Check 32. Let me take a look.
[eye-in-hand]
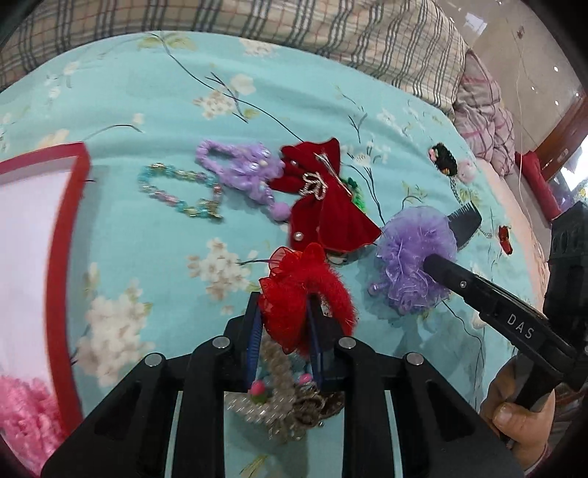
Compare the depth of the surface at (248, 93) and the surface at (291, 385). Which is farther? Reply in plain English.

The surface at (248, 93) is the farther one.

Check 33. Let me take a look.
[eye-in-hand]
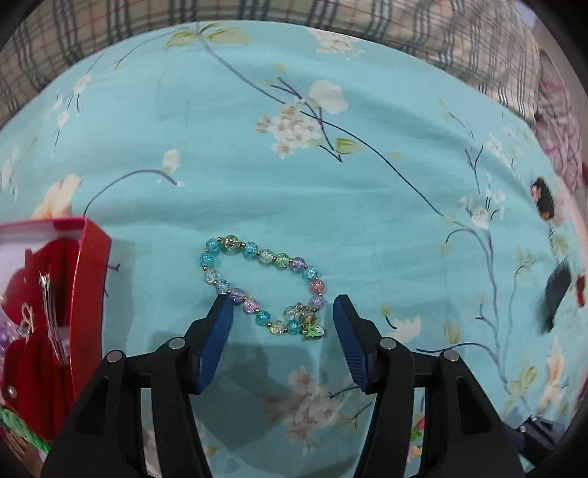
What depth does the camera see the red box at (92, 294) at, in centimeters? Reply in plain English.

Estimated at 8.8 centimeters.

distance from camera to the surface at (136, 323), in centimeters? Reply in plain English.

I'd estimate 10.0 centimeters.

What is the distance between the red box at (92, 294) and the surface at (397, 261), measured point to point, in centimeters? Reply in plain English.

Straight line: 18.5 centimeters.

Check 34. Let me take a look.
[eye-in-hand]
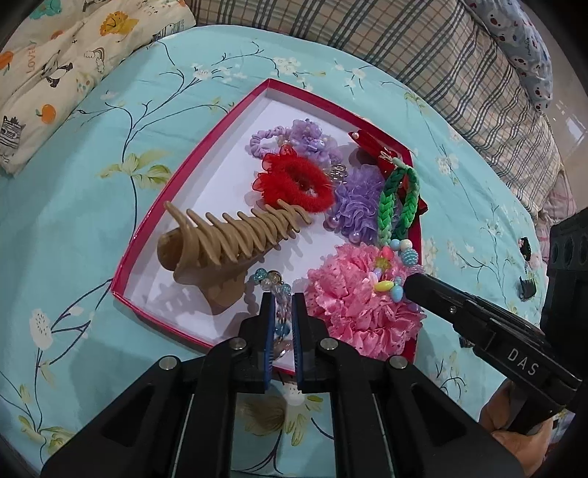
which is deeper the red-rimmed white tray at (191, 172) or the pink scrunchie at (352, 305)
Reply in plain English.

It would be the red-rimmed white tray.

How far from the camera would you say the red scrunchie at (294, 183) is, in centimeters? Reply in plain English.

17.6 centimeters or so.

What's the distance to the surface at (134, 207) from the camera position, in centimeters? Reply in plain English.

It's about 14.7 centimeters away.

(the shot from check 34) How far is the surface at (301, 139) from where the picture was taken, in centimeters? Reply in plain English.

The camera is 18.9 centimeters from the surface at (301, 139).

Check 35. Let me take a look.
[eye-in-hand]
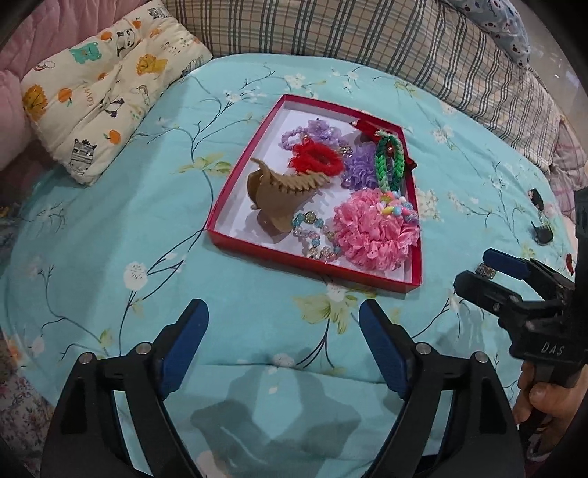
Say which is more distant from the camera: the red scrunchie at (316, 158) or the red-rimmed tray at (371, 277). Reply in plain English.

I think the red scrunchie.

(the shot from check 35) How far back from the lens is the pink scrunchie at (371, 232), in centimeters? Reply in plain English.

20.1 centimeters.

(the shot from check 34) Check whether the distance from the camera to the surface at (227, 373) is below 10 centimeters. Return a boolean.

True

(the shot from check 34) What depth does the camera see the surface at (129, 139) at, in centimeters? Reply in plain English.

About 16.7 centimeters from the camera.

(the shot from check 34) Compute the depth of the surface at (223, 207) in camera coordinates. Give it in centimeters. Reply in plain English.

It's 17.3 centimeters away.

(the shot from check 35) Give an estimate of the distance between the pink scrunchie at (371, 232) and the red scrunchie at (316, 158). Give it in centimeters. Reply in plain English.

It's about 11.8 centimeters.

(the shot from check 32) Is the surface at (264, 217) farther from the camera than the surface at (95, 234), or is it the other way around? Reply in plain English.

The surface at (264, 217) is further away.

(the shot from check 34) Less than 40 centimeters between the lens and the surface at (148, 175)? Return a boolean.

True

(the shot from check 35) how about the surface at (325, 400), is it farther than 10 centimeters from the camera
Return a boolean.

True

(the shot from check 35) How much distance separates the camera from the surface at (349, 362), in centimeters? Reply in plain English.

Roughly 16.6 centimeters from the viewpoint.

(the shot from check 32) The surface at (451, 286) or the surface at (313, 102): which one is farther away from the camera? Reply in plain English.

the surface at (313, 102)

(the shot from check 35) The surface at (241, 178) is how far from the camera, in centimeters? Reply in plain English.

The depth is 25.0 centimeters.

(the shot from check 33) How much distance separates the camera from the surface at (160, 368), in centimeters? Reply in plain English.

6.1 centimeters from the camera.

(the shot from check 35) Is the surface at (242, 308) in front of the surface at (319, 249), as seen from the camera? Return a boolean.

True

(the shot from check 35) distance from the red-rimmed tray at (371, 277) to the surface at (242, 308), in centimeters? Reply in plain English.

It comes to 11.5 centimeters.

